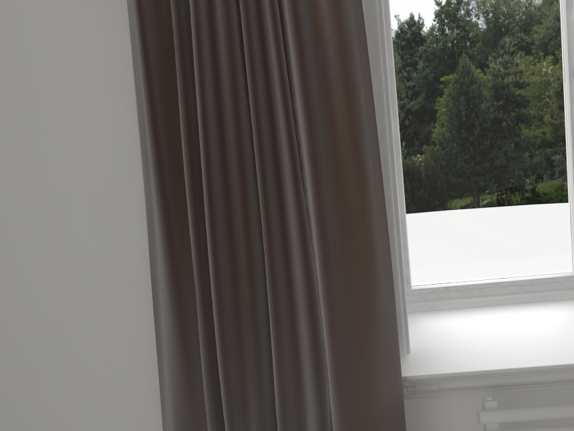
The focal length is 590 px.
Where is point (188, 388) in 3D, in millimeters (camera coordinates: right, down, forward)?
(-211, 369, 1268)

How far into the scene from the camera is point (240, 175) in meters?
1.18

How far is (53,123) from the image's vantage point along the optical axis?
131 centimetres

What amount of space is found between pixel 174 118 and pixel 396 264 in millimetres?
591

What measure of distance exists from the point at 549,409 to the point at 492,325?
0.95 ft

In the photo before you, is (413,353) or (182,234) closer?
(182,234)

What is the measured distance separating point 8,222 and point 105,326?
325 mm

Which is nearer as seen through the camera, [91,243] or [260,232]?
[260,232]

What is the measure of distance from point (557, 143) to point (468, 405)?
752 mm

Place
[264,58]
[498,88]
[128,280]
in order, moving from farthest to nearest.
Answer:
[498,88]
[128,280]
[264,58]

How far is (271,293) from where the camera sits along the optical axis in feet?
3.93

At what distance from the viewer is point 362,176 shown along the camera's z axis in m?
1.17

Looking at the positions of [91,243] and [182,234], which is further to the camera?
[91,243]

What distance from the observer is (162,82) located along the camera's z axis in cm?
118

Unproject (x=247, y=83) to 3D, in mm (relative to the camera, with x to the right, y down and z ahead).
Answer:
(-80, -266, 1189)

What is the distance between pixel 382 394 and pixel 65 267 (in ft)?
2.49

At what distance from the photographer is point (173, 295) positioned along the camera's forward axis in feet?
4.04

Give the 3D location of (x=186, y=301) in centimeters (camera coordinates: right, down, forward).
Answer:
(-21, 18, 124)

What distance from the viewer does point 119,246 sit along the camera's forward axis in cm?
134

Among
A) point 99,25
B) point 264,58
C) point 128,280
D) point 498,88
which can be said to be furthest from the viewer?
point 498,88

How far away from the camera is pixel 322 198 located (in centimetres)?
117

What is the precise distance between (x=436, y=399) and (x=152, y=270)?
0.71 meters

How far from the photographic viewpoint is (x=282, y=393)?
123 cm
